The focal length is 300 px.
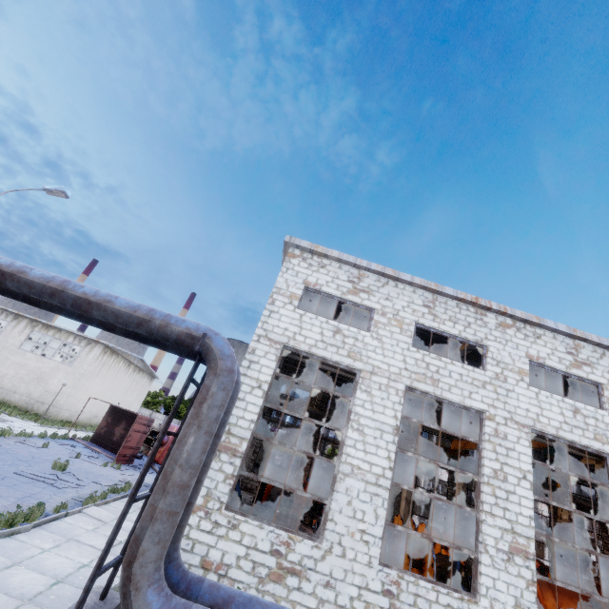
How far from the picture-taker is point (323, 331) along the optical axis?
1115 cm

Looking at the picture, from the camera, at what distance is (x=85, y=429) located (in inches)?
1212

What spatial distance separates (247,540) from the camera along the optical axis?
27.1 ft

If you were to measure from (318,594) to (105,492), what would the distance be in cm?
931

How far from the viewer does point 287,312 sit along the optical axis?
37.1ft

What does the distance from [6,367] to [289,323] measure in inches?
1306

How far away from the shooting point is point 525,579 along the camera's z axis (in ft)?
28.2

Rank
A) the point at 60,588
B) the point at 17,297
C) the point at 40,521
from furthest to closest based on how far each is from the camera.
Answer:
the point at 40,521 > the point at 17,297 > the point at 60,588

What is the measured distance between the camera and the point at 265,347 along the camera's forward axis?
419 inches

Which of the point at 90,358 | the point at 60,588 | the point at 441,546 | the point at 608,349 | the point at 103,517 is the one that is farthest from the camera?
the point at 90,358

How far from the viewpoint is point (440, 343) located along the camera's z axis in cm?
1669

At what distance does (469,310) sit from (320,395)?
1808 cm

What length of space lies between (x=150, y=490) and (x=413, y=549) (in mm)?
12048

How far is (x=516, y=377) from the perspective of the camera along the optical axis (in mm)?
11242

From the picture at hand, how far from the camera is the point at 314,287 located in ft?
39.1

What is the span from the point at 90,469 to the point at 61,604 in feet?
42.2

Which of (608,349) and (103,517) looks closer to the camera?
(103,517)

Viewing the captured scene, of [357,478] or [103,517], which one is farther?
[103,517]

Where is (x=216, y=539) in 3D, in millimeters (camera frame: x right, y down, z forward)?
(-2369, 6313, 8195)

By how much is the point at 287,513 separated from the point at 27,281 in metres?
19.7

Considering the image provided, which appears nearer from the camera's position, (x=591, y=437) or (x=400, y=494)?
(x=591, y=437)

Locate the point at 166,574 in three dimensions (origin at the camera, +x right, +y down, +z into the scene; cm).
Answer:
(-235, 461, 520)

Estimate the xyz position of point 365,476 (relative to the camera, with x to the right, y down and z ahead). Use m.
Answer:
(1.87, 5.23, 9.27)
